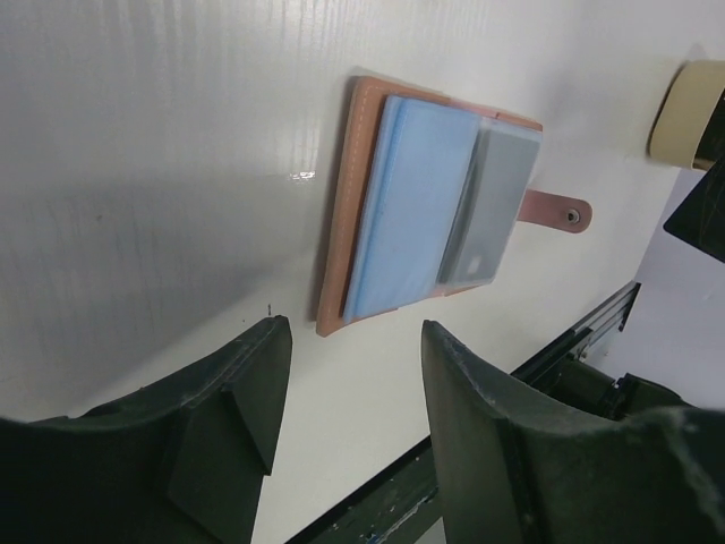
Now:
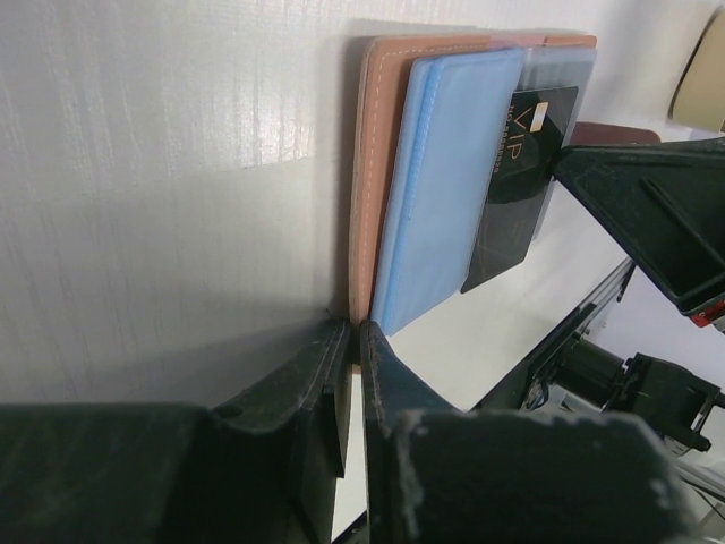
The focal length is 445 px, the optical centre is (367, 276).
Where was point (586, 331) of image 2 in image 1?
[582, 354]
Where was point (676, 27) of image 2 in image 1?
[640, 78]
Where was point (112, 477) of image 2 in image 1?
on the gripper
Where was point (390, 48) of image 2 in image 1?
[373, 83]
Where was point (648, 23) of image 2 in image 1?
[608, 74]
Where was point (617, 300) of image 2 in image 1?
[619, 330]
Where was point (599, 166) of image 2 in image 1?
moved
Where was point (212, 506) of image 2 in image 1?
on the gripper
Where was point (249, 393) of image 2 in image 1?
on the gripper
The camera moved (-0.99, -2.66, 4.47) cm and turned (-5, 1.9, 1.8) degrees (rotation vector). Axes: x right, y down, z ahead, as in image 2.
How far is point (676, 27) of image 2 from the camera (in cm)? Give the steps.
In image 1: (640, 78)
Lens distortion: small
Without the rotation = (640, 78) rotated by (5, -1.9, -1.8) degrees = (625, 25)
Disparity in x = 625 − 676 = -51 px
Pixels from centre = 625 − 367 = 258 px
Depth = (focal length × move right − pixels from centre × move ahead) / disparity = (445 × (-0.99) − 258 × 4.47) / (-51) = (-440.55 − 1153.26) / (-51) = -1593.81 / (-51) = 31.3 cm
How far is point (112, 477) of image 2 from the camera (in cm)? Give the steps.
In image 1: it moves with the camera, so can't triangulate
Depth by eye ≈ 3.1 cm
